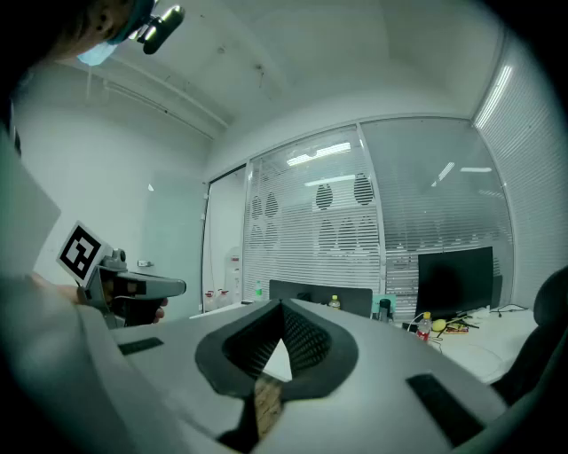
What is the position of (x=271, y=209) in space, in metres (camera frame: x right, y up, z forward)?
(-0.132, 0.209, 1.316)

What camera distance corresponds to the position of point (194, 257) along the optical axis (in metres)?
1.699

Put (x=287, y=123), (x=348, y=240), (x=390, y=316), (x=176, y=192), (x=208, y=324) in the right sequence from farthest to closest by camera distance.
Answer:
1. (x=176, y=192)
2. (x=287, y=123)
3. (x=348, y=240)
4. (x=390, y=316)
5. (x=208, y=324)

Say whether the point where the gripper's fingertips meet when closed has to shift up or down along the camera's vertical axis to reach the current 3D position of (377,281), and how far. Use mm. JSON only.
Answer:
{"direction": "down", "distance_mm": 288}

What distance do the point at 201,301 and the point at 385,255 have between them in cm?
228.2

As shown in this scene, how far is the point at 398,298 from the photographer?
0.655m

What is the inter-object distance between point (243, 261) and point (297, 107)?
190.1 centimetres

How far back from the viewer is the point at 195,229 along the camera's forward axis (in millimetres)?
1746

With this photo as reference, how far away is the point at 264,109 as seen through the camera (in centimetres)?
158.6

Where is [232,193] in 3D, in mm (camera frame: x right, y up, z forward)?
(-778, 560, 1918)

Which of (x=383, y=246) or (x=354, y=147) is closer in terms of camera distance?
(x=383, y=246)

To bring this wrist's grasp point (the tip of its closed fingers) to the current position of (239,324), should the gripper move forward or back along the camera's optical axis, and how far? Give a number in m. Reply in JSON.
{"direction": "back", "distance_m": 0.037}

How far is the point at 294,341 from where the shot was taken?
3.32 inches

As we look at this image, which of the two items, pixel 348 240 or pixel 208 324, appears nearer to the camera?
pixel 208 324

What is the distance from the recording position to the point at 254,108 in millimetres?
1707

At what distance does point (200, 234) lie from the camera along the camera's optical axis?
5.882 ft

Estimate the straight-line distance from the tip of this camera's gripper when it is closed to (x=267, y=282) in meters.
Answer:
1.159

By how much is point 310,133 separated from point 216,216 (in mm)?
1791

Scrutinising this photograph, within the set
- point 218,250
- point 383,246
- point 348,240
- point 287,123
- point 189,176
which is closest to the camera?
point 383,246

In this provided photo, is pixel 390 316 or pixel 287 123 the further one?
pixel 287 123

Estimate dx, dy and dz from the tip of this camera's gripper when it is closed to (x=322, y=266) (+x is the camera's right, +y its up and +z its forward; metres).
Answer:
(0.297, -0.219, 0.872)

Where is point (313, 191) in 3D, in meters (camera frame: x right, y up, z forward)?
(0.252, 0.342, 1.114)

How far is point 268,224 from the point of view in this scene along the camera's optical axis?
130.3cm

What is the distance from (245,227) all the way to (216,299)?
1474 millimetres

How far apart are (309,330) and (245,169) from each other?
1.838m

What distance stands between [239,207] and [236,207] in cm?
5.4

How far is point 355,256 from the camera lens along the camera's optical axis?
34.42 inches
